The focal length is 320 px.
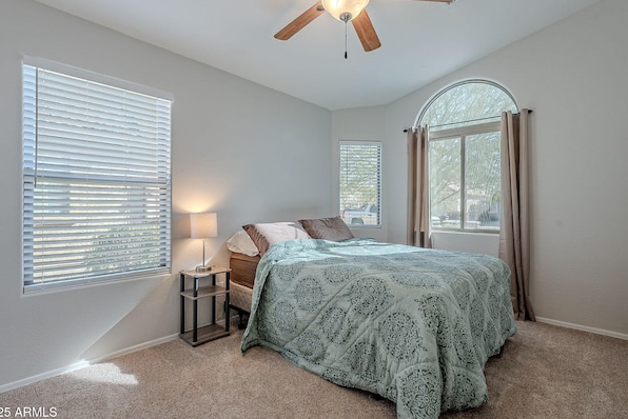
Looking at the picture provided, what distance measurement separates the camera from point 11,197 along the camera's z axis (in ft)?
6.83

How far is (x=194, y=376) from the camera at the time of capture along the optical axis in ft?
7.21

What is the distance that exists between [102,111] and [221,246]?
1545 millimetres

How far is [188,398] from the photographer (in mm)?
1942

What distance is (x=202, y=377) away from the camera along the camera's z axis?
2181 millimetres

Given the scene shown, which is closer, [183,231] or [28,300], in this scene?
[28,300]

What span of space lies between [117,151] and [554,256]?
13.5ft

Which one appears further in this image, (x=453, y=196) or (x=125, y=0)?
(x=453, y=196)

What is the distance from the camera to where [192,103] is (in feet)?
9.81

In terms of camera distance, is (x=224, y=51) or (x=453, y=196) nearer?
(x=224, y=51)

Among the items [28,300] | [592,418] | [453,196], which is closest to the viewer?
[592,418]

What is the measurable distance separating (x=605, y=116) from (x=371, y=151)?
2.49 metres

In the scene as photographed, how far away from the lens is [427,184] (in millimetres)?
3950

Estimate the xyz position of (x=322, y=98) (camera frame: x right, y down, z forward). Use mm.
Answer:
(119, -1448, 4116)

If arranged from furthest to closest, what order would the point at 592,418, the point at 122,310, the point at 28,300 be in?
the point at 122,310
the point at 28,300
the point at 592,418

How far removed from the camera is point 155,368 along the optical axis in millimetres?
2303

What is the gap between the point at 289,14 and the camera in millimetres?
2436

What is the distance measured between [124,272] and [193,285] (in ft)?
1.88

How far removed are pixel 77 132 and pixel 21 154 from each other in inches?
14.3

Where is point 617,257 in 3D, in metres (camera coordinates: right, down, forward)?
(2.72, 0.43, 2.80)

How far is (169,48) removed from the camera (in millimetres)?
2805

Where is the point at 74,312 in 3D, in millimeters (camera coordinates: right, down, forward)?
(-1722, 738, 2307)

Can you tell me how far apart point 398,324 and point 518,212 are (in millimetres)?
2314
